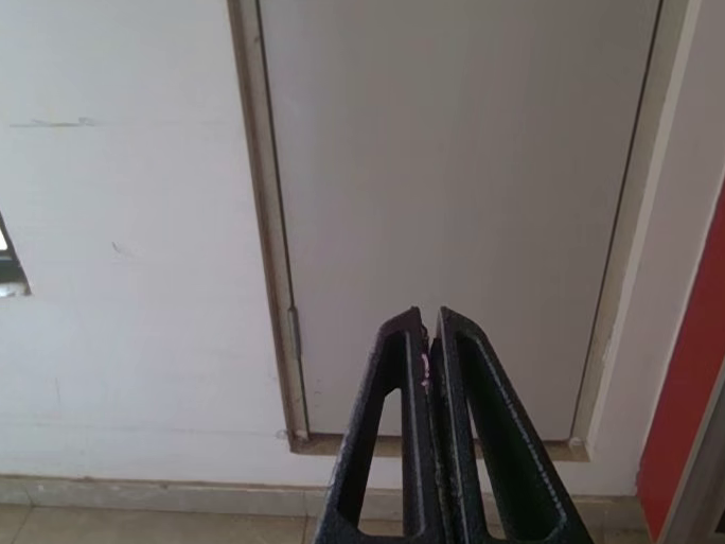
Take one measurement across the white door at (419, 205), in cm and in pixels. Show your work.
Actual size ≈ 50.2 cm
Edge pixels: (282, 205), (618, 205)
Apparent size = 618 - 282 = 336 px
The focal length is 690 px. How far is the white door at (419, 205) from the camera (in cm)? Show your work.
Distance from the camera = focal length * actual size / apparent size = 690 * 50.2 / 336 = 103.1 cm
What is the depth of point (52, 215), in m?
1.07
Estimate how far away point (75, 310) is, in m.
1.19
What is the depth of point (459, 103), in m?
0.95
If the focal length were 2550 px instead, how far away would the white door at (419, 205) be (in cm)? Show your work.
Distance from the camera = focal length * actual size / apparent size = 2550 * 50.2 / 336 = 381.0 cm
